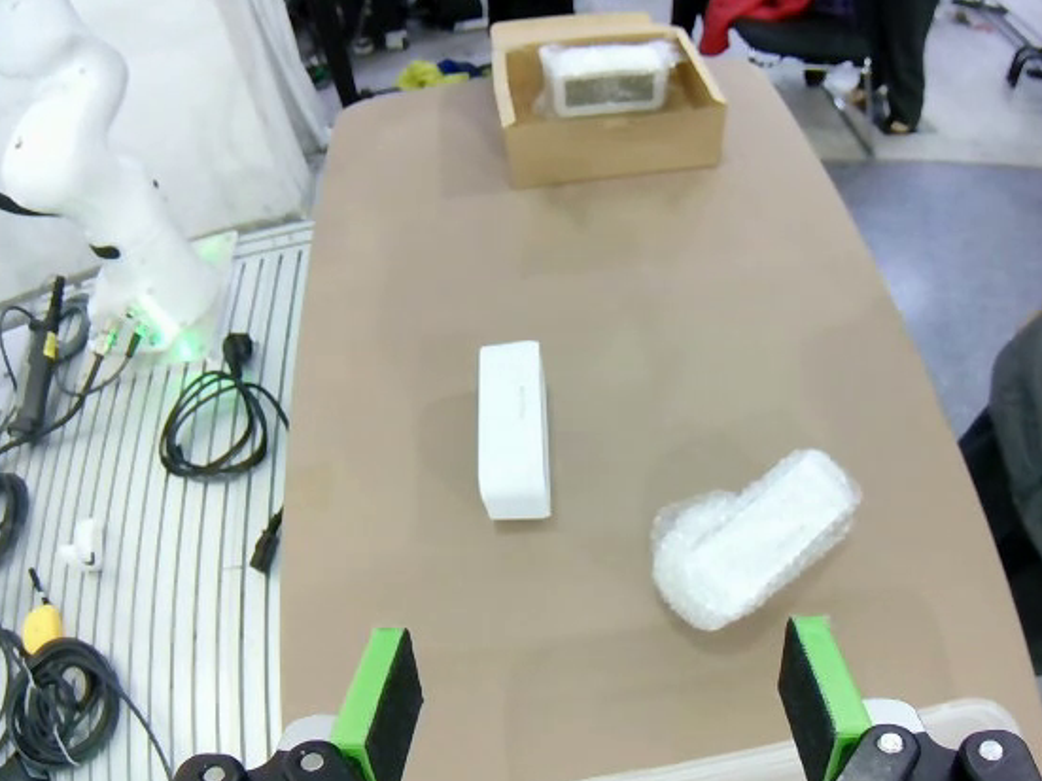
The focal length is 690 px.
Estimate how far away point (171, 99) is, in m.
1.468
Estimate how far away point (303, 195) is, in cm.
196.5
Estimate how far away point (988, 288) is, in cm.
186.7
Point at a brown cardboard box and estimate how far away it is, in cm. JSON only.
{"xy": [609, 140], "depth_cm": 69.5}
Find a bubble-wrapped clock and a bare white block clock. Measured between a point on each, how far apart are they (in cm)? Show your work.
Bubble-wrapped clock: at (759, 538), depth ≈ 44.3 cm
Bare white block clock: at (513, 432), depth ≈ 50.2 cm
Difference across the image ≈ 18.1 cm
Depth difference = 50.2 - 44.3 = 5.9 cm
Straight-line distance = √(difference across the image² + depth difference²) = √(18.1² + 5.9²) = 19.0 cm
